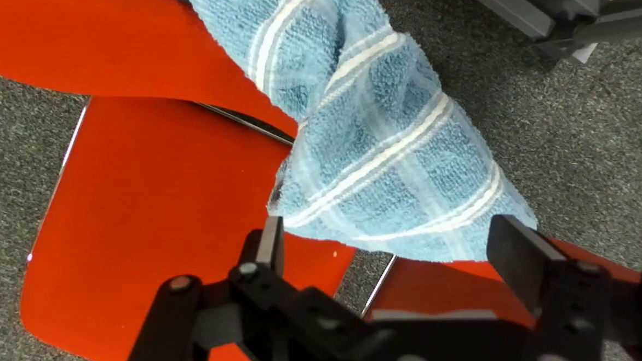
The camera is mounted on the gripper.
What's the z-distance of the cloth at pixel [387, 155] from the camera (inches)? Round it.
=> That's 8 inches.
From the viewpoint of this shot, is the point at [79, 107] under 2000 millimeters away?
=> yes
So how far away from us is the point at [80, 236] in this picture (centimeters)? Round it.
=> Its depth is about 51 centimeters.
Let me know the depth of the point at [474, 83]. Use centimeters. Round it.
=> The camera is 100 centimeters from the point at [474, 83].
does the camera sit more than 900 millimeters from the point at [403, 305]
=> no
